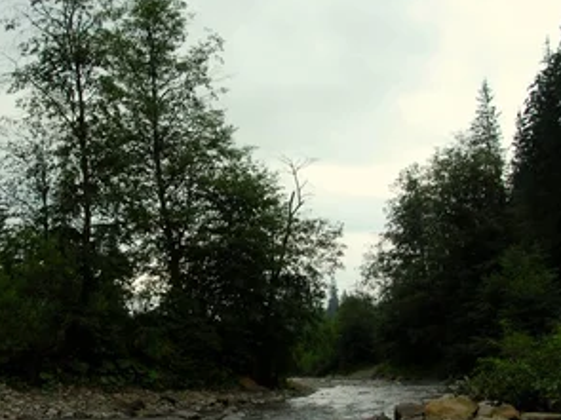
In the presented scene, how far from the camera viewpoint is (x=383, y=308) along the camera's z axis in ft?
169

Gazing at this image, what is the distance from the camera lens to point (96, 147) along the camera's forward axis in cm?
2688

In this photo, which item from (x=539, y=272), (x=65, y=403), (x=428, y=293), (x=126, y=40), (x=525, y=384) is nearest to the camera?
(x=525, y=384)

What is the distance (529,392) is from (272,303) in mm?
17546

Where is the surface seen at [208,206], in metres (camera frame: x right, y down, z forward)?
(-3.08, -0.15, 32.09)

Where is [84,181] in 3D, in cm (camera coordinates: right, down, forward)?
(-691, -100, 2653)

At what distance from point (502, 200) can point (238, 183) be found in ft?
73.2

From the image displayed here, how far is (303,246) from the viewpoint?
35895 mm

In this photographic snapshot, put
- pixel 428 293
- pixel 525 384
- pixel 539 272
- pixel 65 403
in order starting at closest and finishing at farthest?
pixel 525 384 < pixel 65 403 < pixel 539 272 < pixel 428 293

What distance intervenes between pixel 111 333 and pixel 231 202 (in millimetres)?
8952

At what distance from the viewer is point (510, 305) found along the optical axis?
116ft

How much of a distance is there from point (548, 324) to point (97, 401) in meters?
20.4

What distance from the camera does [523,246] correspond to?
140ft

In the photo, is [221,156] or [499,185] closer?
[221,156]

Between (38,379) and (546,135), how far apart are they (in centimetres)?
4141

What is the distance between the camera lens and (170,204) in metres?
31.1

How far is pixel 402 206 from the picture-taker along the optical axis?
5622 centimetres

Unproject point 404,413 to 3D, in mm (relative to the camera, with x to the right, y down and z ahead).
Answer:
(2842, 4696, 17432)

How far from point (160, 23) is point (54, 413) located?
1775cm

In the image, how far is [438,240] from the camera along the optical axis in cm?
4739

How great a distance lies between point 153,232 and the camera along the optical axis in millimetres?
30390

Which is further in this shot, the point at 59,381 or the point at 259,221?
the point at 259,221

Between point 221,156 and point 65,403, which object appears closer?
point 65,403
